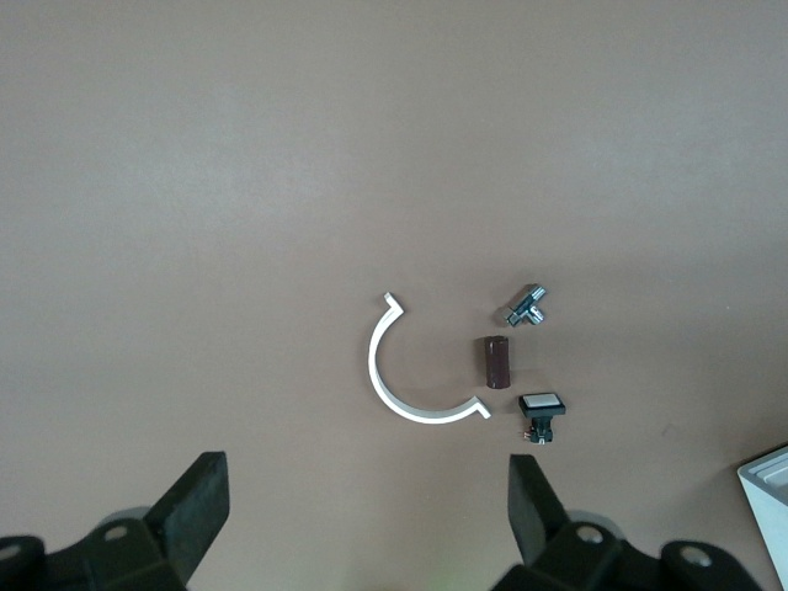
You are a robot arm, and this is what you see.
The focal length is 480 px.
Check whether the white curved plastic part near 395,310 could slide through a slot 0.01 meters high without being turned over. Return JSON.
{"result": false}
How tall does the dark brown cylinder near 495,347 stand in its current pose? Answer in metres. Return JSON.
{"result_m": 0.022}
